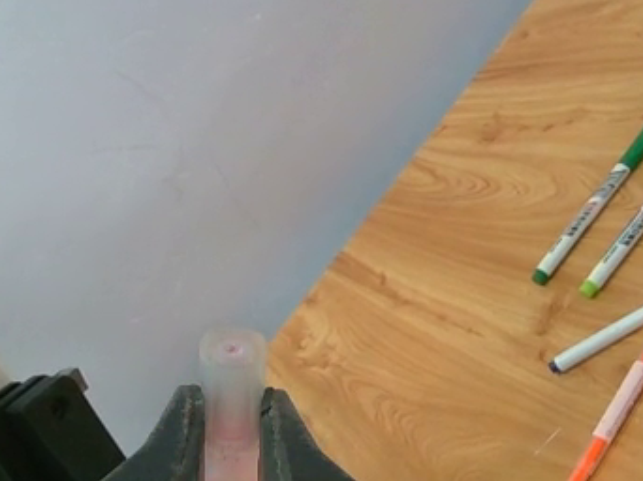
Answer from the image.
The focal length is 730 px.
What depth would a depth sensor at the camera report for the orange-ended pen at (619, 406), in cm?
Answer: Depth: 40.5 cm.
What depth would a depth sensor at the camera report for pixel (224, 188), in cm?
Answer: Depth: 79.3 cm.
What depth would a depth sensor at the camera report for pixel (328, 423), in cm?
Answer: Depth: 60.4 cm.
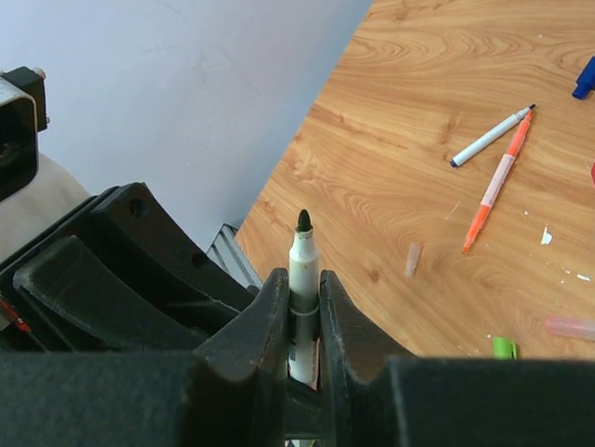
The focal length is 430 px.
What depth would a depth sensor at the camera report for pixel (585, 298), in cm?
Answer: Depth: 28.1 cm.
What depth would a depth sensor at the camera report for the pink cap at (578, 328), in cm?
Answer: Depth: 26.7 cm.
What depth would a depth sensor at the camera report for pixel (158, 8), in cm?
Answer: Depth: 63.6 cm.
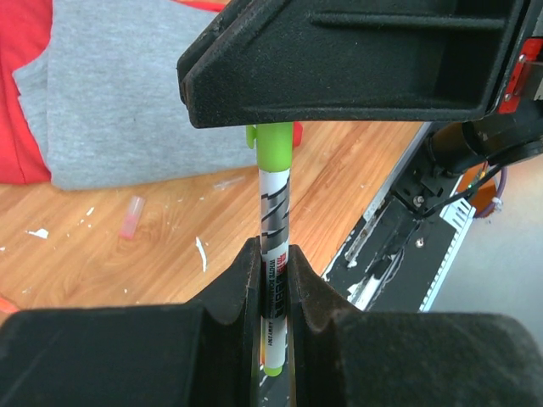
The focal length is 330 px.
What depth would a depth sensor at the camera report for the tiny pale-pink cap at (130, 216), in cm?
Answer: Depth: 30.1 cm.
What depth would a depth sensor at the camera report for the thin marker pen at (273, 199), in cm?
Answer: Depth: 10.6 cm.
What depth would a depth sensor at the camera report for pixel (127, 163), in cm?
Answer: Depth: 29.0 cm.
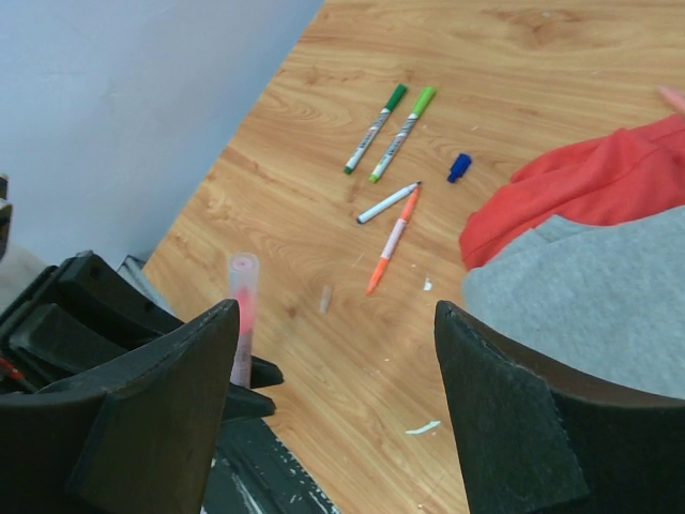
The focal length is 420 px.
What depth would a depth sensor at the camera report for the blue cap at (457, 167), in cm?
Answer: Depth: 45.1 cm.
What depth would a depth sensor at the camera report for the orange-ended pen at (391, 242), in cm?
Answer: Depth: 46.2 cm.
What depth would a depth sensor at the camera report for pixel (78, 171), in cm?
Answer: Depth: 65.5 cm.
